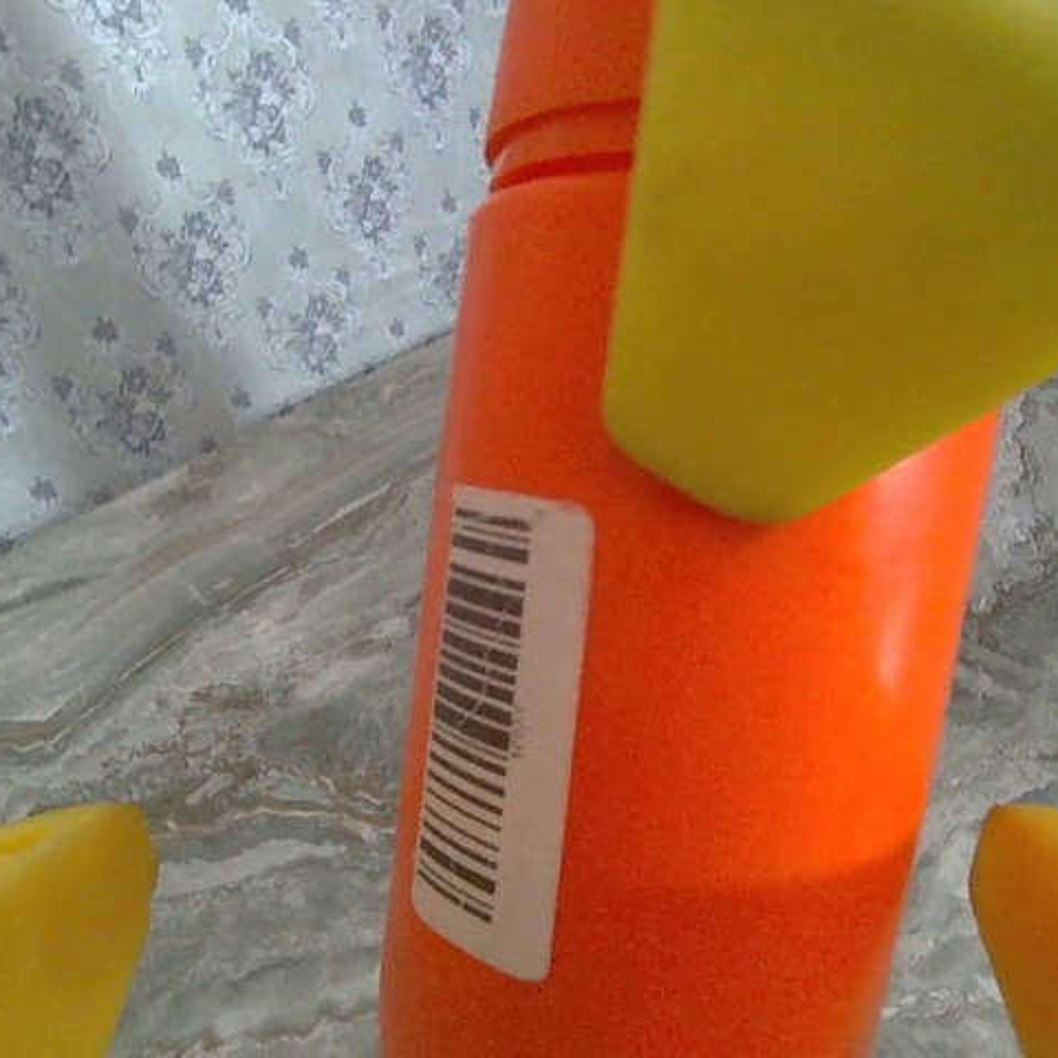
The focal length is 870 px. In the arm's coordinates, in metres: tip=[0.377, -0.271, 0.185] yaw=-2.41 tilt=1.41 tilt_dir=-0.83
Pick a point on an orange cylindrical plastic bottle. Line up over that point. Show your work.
Orange cylindrical plastic bottle: at (666, 880)
Where the gripper would land: (560, 855)
Gap right in the picture ≈ 0.010 m
Gap up in the picture ≈ -0.016 m
Picture right, in the arm's axes = (cos(yaw), sin(yaw)) = (cos(-2.41), sin(-2.41)) = (-0.744, -0.668)
Picture up, in the arm's axes = (-sin(yaw), cos(yaw)) = (0.668, -0.744)
Move = gap right × picture right + gap up × picture up = 0.010 × (-0.744, -0.668) + (-0.016) × (0.668, -0.744) = (-0.018, 0.005) m
New position = tip + move = (0.377, -0.271) + (-0.018, 0.005) = (0.359, -0.266) m
Length of the move = √((-0.018)² + 0.005²) = 0.019 m
Lined up before the move (within 0.02 m)? 0.019 < 0.02, so yes
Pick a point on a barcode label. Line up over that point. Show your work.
Barcode label: at (505, 684)
Where the gripper would land: (560, 855)
Gap right in the picture ≈ -0.003 m
Gap up in the picture ≈ -0.004 m
Picture right, in the arm's axes = (cos(yaw), sin(yaw)) = (cos(-2.41), sin(-2.41)) = (-0.744, -0.668)
Picture up, in the arm's axes = (-sin(yaw), cos(yaw)) = (0.668, -0.744)
Move = gap right × picture right + gap up × picture up = -0.003 × (-0.744, -0.668) + (-0.004) × (0.668, -0.744) = (0.000, 0.005) m
New position = tip + move = (0.377, -0.271) + (0.000, 0.005) = (0.377, -0.266) m
Length of the move = √(0.000² + 0.005²) = 0.005 m
Lined up before the move (within 0.02 m)? 0.005 < 0.02, so yes
